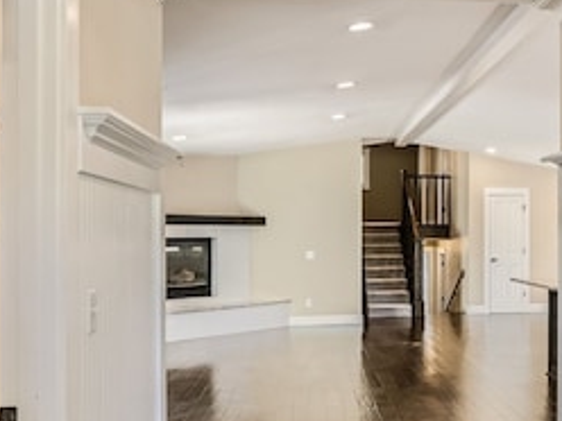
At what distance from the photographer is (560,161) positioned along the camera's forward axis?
2.61 meters

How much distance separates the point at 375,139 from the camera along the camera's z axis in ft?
36.2

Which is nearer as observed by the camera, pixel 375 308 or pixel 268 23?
pixel 268 23

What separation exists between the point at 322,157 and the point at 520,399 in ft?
19.0

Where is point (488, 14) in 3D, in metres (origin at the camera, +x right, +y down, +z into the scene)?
(1.24, -1.17, 4.10)

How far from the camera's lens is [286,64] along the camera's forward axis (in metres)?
5.34

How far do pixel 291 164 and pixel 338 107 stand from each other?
123 inches

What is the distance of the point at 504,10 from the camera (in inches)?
153

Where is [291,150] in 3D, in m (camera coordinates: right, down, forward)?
(0.21, -0.87, 10.61)

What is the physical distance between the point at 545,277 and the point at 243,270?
5.19m

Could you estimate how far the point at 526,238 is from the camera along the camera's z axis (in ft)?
37.4

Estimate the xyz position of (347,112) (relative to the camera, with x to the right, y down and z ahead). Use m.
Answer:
(0.77, -1.09, 7.90)

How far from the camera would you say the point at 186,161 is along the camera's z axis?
10575 mm

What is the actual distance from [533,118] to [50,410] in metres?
6.22

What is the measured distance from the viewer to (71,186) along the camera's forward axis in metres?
1.85

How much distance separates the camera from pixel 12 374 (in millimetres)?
1843

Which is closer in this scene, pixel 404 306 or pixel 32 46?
pixel 32 46

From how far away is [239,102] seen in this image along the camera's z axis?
663 centimetres

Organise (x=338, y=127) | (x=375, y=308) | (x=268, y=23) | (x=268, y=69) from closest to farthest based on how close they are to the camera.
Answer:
(x=268, y=23)
(x=268, y=69)
(x=338, y=127)
(x=375, y=308)

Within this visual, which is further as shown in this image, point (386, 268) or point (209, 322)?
point (386, 268)

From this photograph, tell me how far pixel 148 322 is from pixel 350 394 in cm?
361

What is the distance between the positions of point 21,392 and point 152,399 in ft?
3.02

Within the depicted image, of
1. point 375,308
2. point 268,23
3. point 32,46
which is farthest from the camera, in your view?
point 375,308
